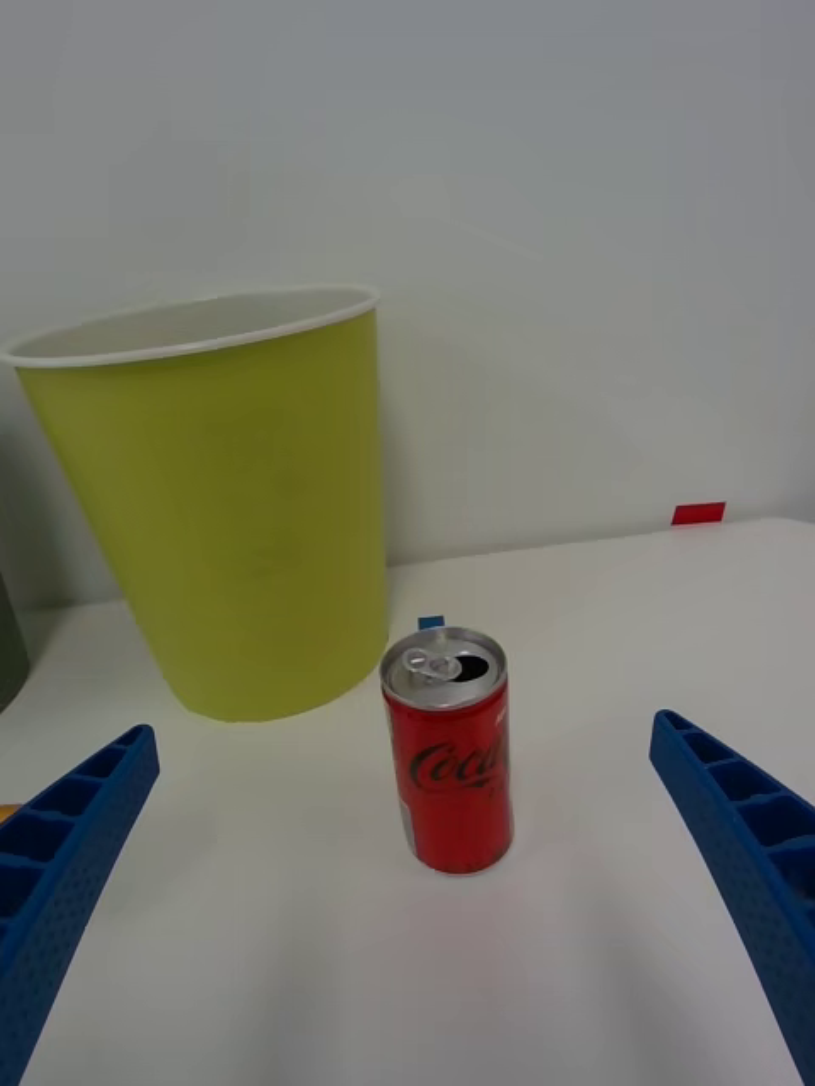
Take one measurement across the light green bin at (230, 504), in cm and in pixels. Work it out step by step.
True size ≈ 28.2 cm
Opposite edges: (184, 303), (251, 722)
Apparent size = √((251 - 184)² + (722 - 303)²) = 424 px
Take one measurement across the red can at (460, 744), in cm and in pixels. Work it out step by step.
True size ≈ 4.8 cm
Opposite edges: (393, 747), (509, 743)
Apparent size = √((509 - 393)² + (747 - 743)²) = 116 px
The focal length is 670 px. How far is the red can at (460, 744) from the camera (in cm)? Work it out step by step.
Distance = focal length × true size / apparent size = 670 × 4.8 / 116 = 27.7 cm
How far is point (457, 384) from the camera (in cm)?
49.9
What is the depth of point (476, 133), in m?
0.422
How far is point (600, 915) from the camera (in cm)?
27.7
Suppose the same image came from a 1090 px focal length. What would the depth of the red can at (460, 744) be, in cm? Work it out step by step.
Distance = focal length × true size / apparent size = 1090 × 4.8 / 116 = 45.1 cm
